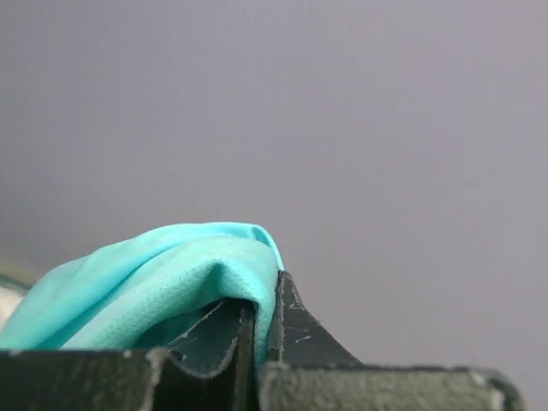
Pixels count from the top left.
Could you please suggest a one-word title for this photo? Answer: Grasp
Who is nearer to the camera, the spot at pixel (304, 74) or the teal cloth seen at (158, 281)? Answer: That would be the teal cloth seen at (158, 281).
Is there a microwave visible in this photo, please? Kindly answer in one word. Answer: No
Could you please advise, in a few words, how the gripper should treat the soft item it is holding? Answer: Keep a gentle, steady grip.
